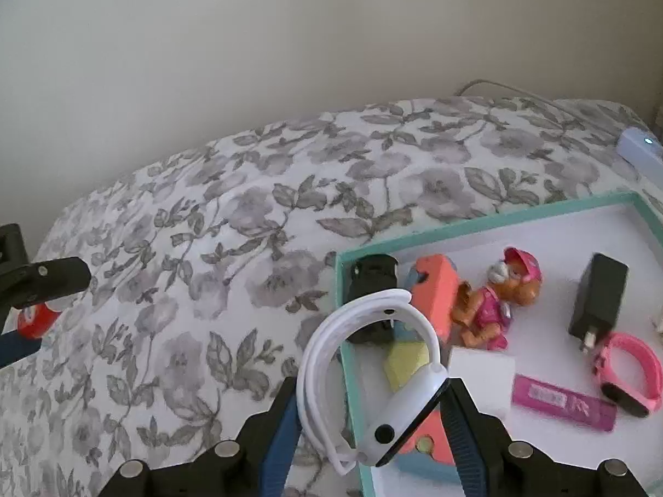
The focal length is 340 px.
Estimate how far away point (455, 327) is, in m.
0.22
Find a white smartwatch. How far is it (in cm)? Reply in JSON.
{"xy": [416, 398], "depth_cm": 9.4}
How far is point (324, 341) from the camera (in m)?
0.12
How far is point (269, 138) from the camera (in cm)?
44.7
